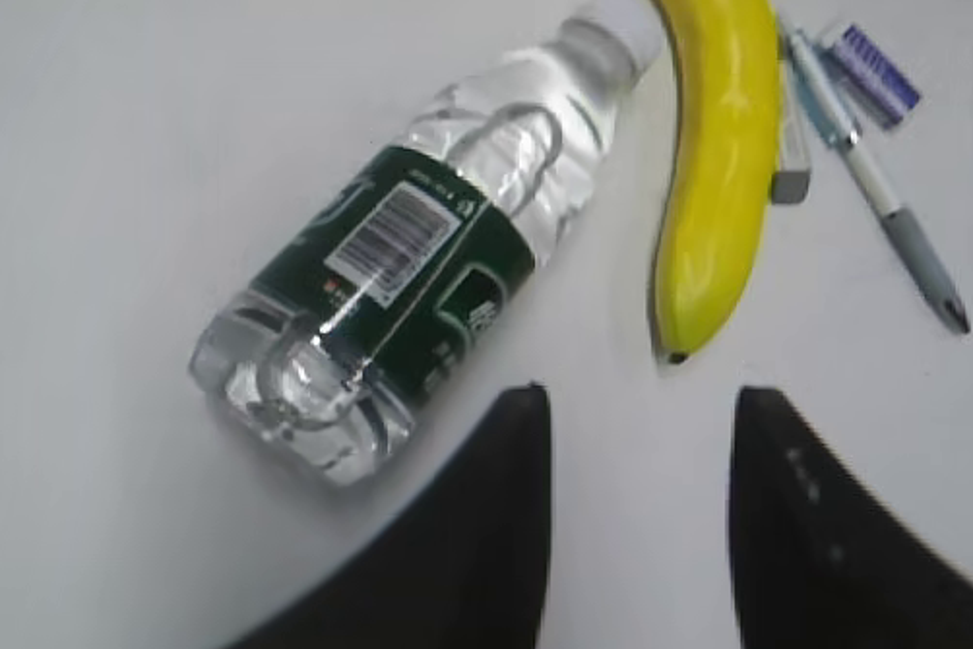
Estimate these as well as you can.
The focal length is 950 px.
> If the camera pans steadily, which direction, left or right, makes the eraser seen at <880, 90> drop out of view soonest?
left
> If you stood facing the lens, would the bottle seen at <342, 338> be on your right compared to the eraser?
yes
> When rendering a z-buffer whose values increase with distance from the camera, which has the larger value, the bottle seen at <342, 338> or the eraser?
the eraser
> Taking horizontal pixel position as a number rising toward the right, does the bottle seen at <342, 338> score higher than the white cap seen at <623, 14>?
no
